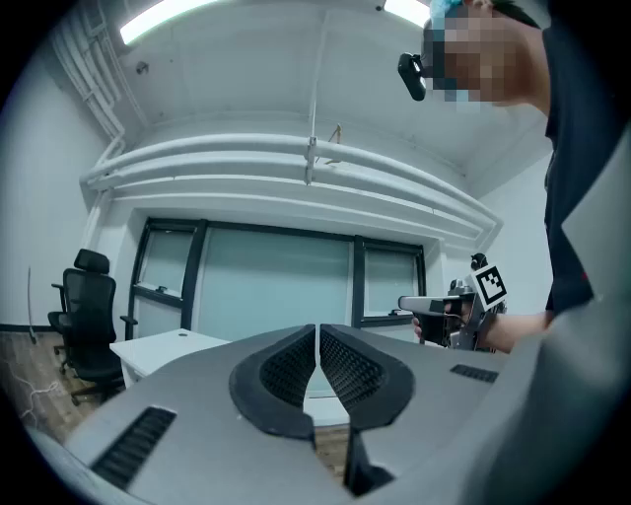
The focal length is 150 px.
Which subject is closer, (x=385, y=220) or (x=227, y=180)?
(x=227, y=180)

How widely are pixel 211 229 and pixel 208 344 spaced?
1.22 m

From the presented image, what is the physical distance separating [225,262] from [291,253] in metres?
0.71

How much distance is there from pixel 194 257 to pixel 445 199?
264.6cm

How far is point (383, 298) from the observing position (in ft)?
5.14

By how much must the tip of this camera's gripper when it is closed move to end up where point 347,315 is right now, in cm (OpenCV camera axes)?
(31.3, 61.7, 136.7)

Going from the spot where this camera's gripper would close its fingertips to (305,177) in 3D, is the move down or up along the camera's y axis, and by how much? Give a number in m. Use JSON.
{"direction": "up", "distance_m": 0.632}

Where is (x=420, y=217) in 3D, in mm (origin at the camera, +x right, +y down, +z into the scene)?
(1166, -384, 1461)

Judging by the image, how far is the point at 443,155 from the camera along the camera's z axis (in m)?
1.72

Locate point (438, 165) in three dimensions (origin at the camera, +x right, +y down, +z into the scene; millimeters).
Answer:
(1953, -1393, 1805)

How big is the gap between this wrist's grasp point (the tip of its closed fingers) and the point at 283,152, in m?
1.04

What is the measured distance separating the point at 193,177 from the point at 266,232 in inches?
36.07

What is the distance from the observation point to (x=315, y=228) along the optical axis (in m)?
1.50

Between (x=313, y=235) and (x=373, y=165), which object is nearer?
(x=373, y=165)

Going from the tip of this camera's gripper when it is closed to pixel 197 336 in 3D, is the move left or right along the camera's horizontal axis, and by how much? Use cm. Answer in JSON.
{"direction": "left", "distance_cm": 84.3}

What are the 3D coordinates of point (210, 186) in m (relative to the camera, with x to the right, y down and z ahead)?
(-1.020, -0.620, 1.185)

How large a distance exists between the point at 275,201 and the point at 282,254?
1.794 feet

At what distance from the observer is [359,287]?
148.2 cm

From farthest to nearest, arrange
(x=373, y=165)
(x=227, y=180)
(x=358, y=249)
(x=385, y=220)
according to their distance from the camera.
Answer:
1. (x=358, y=249)
2. (x=385, y=220)
3. (x=227, y=180)
4. (x=373, y=165)

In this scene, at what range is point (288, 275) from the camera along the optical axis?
1487 mm

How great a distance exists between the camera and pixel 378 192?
46.18 inches

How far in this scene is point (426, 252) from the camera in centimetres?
165.0

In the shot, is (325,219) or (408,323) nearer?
(325,219)

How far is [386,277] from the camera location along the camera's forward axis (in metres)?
1.63

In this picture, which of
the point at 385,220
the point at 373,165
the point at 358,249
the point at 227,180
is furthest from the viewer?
the point at 358,249

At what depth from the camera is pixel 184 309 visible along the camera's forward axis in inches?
44.31

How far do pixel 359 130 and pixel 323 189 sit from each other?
1.27m
